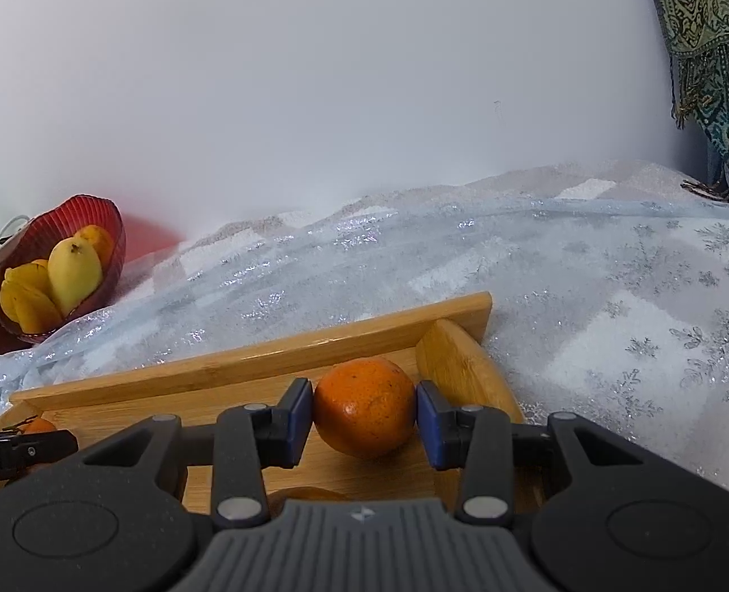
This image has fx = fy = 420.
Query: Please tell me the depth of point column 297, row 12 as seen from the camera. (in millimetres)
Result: 381 millimetres
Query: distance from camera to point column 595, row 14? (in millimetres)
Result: 344 millimetres
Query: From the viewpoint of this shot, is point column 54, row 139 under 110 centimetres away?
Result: yep
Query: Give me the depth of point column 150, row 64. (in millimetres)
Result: 416 millimetres
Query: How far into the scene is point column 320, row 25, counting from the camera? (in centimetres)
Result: 38.9 centimetres
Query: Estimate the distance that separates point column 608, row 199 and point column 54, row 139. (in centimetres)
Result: 70.8 centimetres
